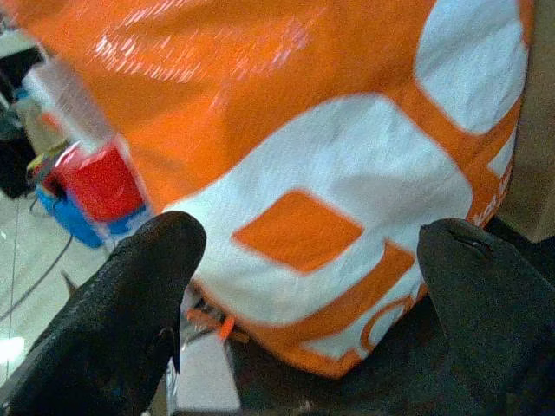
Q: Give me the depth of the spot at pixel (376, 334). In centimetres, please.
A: 28.3 cm
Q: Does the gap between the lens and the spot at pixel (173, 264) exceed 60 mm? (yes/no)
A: Yes
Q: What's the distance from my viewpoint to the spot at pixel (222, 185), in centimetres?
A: 16.8 cm
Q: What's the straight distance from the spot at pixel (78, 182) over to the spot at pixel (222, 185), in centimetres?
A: 14.3 cm
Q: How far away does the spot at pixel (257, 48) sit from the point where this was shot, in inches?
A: 5.6 in
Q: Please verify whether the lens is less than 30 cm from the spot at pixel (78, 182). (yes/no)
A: Yes
